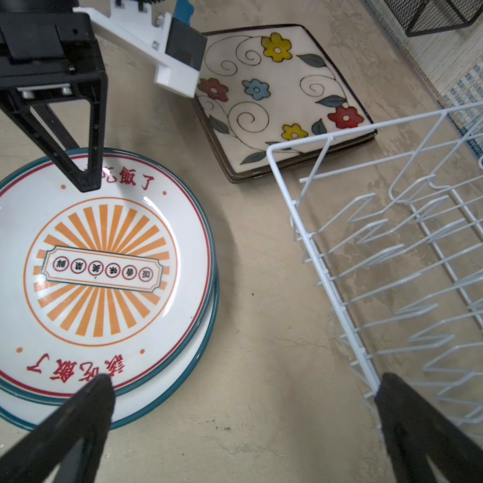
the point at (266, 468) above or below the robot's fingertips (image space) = below
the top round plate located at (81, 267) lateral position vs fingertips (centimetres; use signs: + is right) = -15.7
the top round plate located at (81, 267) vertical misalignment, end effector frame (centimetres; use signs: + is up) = -4.8
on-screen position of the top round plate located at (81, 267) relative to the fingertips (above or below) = above
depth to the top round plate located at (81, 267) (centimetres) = 25.5
